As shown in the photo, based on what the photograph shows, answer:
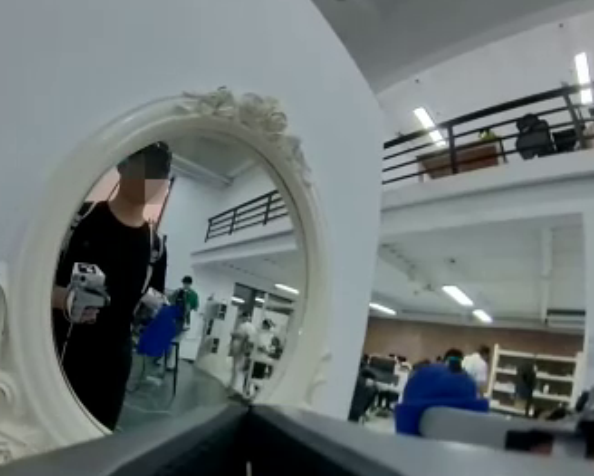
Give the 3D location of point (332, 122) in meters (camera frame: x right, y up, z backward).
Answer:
(0.103, 0.320, -0.749)

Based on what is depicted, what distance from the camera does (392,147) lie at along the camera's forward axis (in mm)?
3611

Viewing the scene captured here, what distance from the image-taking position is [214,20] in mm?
507

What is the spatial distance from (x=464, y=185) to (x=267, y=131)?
2.573 metres

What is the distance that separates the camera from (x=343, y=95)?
0.824 m

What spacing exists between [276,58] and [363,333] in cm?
74.7

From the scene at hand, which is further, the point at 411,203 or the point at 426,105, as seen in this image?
the point at 426,105

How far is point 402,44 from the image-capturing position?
11.510 ft

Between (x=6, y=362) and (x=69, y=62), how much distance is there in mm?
442

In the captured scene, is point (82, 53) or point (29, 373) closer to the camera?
point (29, 373)

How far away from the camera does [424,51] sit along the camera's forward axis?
349.6 cm

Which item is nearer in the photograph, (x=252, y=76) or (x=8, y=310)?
(x=8, y=310)

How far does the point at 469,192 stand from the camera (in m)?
2.452

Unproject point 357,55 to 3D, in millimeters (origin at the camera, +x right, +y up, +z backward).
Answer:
(993, 2770, -3868)

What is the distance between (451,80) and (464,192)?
2.673 meters

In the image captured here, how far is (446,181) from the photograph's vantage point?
2628 millimetres

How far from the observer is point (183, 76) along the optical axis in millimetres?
433
